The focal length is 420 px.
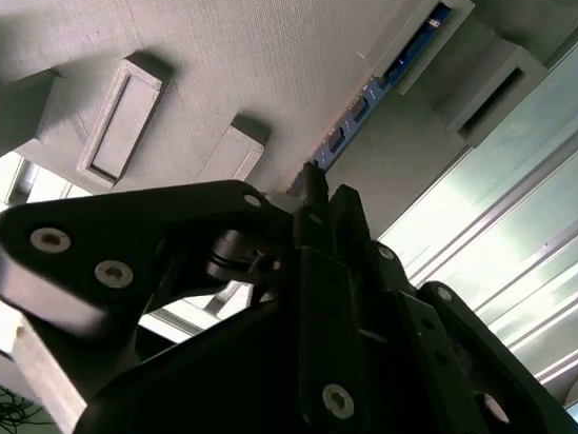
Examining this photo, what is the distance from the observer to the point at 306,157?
188 mm

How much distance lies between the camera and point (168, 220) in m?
0.09

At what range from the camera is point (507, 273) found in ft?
0.73

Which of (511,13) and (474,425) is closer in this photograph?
(474,425)

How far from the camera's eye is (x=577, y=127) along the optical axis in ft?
0.59

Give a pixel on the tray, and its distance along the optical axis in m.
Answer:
(221, 38), 0.163 m

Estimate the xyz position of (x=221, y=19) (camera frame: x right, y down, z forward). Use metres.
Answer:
(-0.026, -0.075, 0.160)

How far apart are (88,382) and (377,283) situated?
0.07m

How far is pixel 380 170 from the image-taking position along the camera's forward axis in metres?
0.19

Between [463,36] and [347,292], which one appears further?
[463,36]

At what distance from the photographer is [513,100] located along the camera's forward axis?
5.82 inches

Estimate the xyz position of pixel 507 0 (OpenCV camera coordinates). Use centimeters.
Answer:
(8.2, -8.1, 15.5)

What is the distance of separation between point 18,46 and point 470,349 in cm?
19.6

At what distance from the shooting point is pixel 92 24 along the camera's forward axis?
0.16 m

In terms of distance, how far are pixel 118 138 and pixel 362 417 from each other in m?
0.16

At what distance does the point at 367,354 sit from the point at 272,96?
0.12m

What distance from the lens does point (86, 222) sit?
3.15 inches

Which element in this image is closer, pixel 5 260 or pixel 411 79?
pixel 5 260
